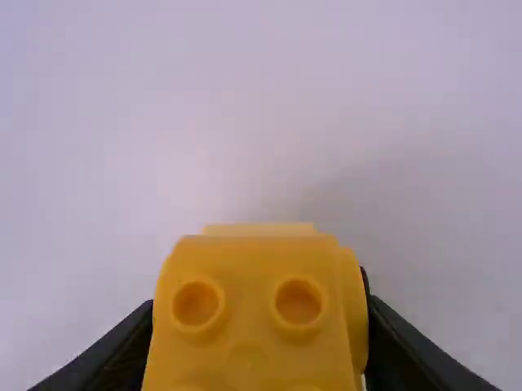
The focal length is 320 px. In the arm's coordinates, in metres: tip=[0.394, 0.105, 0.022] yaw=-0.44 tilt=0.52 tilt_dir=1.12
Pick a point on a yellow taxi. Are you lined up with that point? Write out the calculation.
Yellow taxi: pixel (245, 362)
Where the gripper would land: (264, 316)
Offset right in the picture ~ -0.003 m
Offset up in the picture ~ 0.001 m
Picture right, in the arm's axes = (cos(yaw), sin(yaw)) = (cos(-0.44), sin(-0.44)) = (0.905, -0.426)
Picture up, in the arm's axes = (-sin(yaw), cos(yaw)) = (0.426, 0.905)
Move = offset right * picture right + offset up * picture up = -0.003 * (0.905, -0.426) + 0.001 * (0.426, 0.905) = (-0.002, 0.002) m
Target = tip + move = (0.394, 0.105) + (-0.002, 0.002) = (0.392, 0.107) m
Length of the move = sqrt((-0.002)**2 + 0.002**2) = 0.003 m
Lined up (within 0.02 m)? 0.003 < 0.02, so yes
